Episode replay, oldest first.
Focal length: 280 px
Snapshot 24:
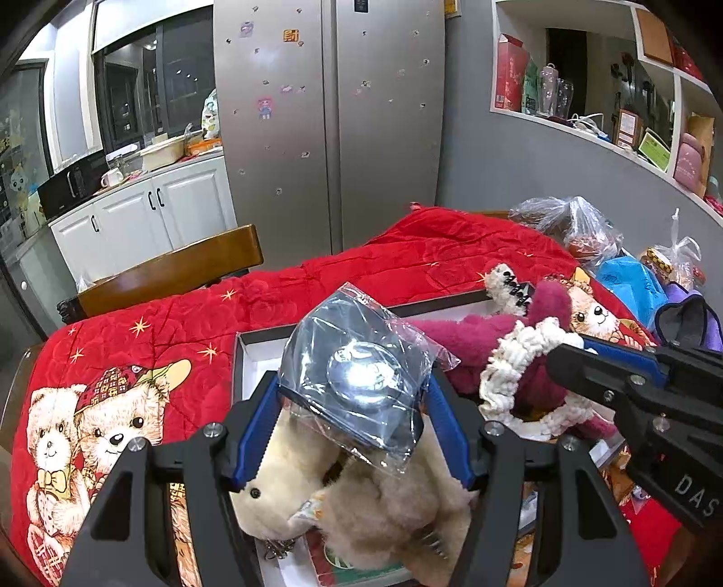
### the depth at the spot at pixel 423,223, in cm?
40 centimetres.

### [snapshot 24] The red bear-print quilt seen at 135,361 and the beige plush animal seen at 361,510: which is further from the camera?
The red bear-print quilt.

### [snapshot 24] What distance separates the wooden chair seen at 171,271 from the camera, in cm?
41 centimetres.

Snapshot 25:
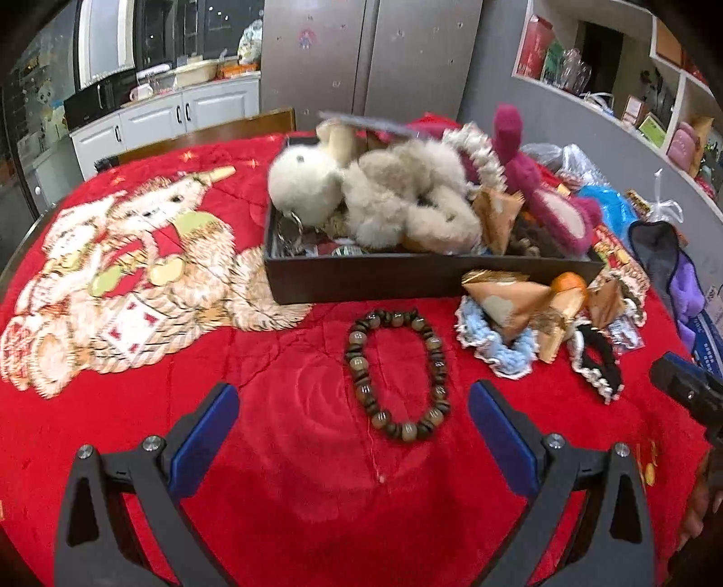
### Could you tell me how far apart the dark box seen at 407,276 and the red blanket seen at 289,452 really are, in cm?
12 centimetres.

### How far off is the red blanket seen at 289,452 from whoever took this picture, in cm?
12 centimetres.

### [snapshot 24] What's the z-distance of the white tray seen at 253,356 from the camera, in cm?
22 centimetres.

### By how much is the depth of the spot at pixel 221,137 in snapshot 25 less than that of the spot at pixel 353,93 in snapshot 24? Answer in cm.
37 centimetres.

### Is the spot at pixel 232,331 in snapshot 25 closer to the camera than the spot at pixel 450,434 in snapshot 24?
No.

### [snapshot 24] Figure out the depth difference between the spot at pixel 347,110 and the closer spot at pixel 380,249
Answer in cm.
46 centimetres.

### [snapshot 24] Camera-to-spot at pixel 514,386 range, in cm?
11 centimetres.

